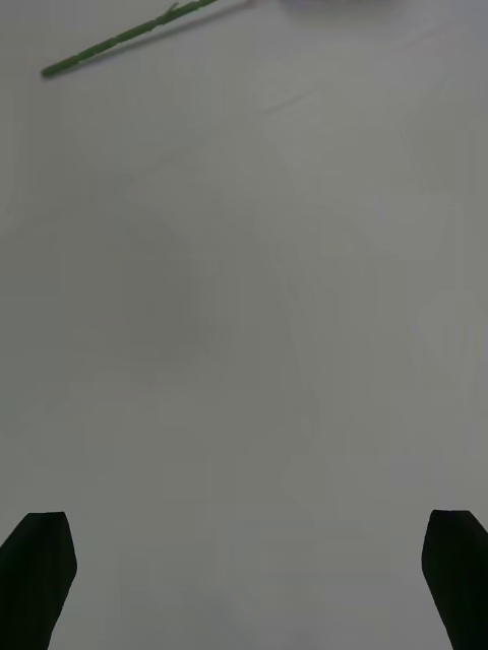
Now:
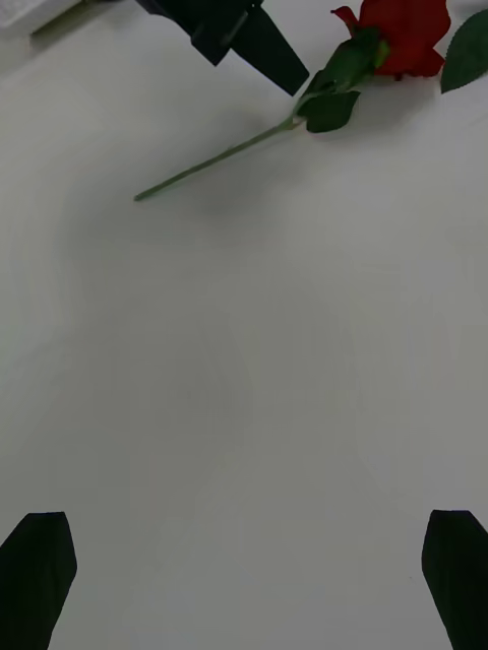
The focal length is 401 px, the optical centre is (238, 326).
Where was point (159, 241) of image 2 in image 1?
[77, 138]
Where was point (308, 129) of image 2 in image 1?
out of view
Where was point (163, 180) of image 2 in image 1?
[79, 49]
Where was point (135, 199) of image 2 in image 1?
[44, 73]
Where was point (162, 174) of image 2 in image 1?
[77, 39]
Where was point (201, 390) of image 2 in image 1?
[134, 332]
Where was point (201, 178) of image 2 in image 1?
[132, 52]
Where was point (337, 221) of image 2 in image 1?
[302, 132]
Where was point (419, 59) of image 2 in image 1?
out of view
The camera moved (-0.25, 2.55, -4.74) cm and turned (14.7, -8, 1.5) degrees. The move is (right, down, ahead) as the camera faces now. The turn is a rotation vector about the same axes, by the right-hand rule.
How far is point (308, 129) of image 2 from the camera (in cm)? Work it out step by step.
In image 1: out of view, so can't triangulate
Depth ≈ 37.0 cm
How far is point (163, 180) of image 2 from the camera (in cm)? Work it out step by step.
In image 1: (79, 49)
Lens distortion: too large to triangulate
Depth ≈ 40.8 cm
